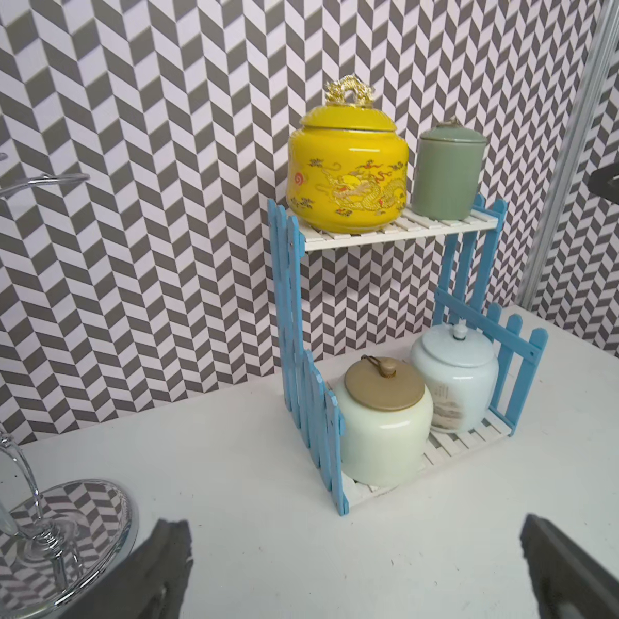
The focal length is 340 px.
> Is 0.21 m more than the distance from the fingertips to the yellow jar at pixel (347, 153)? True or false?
False.
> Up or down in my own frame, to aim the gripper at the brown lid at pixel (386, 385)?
down
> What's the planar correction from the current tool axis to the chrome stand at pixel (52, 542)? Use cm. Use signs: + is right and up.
(-29.3, -25.0)
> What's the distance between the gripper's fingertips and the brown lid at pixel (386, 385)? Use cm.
32.5
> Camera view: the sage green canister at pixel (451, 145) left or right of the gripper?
right
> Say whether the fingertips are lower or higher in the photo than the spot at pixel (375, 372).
Lower.
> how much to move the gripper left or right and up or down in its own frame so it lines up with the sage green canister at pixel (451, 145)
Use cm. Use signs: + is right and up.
(13.1, 8.8)
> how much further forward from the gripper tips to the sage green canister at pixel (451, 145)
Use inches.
15.3
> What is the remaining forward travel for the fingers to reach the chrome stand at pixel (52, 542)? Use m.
0.161
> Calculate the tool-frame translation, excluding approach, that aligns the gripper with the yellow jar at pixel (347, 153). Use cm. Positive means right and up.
(1.0, 8.2)
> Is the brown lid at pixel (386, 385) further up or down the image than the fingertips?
Up.
